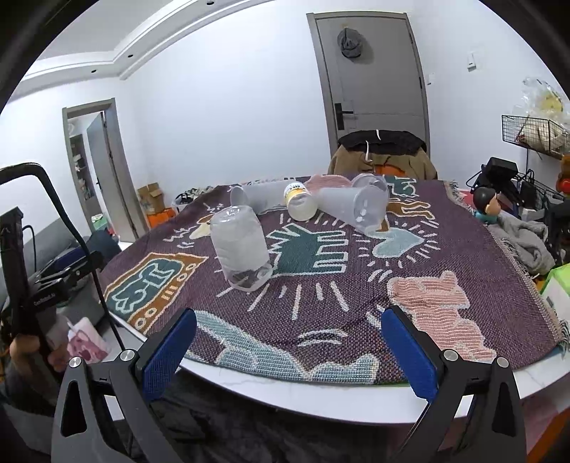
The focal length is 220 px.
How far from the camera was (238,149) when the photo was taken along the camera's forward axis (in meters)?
1.946

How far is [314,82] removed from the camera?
1.469 metres

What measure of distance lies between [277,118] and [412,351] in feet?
6.621

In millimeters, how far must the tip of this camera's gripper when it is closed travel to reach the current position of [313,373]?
95

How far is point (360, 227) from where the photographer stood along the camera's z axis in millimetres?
377

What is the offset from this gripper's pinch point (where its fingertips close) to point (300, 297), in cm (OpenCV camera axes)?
(1.5, 3.0, 14.7)

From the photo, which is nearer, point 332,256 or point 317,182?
point 332,256

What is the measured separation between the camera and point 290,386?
0.175 meters

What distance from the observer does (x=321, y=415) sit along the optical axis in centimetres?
14.4

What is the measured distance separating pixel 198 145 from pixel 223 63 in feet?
3.000

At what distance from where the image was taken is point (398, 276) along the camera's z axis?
0.261m

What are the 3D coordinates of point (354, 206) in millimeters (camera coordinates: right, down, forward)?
(111, -66, 354)

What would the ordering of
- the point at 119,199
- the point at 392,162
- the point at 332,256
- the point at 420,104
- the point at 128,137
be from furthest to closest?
the point at 119,199 > the point at 128,137 > the point at 420,104 > the point at 392,162 > the point at 332,256

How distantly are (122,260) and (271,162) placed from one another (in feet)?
5.798

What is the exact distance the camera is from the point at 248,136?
185.6 cm

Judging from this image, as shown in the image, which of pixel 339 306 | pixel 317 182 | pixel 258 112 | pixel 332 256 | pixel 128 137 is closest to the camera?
pixel 339 306

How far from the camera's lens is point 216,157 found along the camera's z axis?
2.034 metres

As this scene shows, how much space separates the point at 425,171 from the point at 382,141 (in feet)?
0.970

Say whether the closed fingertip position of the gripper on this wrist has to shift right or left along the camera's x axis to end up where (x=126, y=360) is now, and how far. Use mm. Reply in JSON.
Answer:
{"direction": "left", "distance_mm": 61}

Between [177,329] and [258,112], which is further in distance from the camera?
[258,112]

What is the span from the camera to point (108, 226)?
281.4cm

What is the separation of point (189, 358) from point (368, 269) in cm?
25.8

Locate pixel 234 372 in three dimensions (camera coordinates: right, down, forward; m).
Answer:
(-0.055, 0.131, 0.194)

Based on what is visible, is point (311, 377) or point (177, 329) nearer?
point (177, 329)

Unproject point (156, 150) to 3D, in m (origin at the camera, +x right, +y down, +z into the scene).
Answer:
(-1.592, -1.142, 2.127)

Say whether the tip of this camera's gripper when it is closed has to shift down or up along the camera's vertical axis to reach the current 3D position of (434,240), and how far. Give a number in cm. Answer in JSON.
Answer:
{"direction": "up", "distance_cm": 4.4}

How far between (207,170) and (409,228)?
86.84 inches
